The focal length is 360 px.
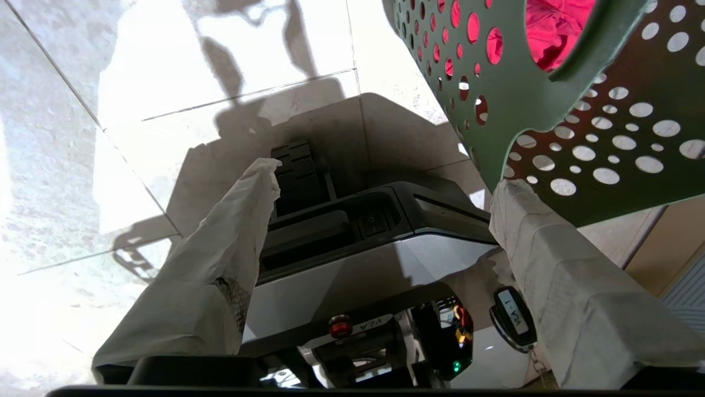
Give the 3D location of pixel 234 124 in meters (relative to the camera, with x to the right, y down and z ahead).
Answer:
(-0.169, -0.111, 0.518)

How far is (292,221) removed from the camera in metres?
0.39

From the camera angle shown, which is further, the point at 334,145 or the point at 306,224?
the point at 334,145

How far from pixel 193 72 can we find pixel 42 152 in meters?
0.23

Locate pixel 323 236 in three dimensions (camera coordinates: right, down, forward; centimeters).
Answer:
(-2.8, 3.3, 35.4)

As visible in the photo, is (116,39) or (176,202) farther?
(176,202)

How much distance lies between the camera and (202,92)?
0.48 meters

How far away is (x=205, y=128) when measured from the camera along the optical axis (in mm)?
511

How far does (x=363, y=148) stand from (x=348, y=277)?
27.8cm

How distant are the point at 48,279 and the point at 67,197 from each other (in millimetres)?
180

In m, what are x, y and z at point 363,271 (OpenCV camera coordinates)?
(0.012, 0.069, 0.363)

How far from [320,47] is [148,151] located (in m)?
0.28

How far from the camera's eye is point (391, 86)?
54.1 centimetres

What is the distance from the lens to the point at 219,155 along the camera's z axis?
54.5 centimetres

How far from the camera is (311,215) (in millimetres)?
385

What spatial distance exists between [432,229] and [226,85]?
332mm

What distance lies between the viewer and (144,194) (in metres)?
0.56

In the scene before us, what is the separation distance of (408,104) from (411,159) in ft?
0.33

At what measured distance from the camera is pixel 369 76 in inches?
20.57

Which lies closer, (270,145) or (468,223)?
(468,223)

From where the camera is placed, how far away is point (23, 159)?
47.9 cm
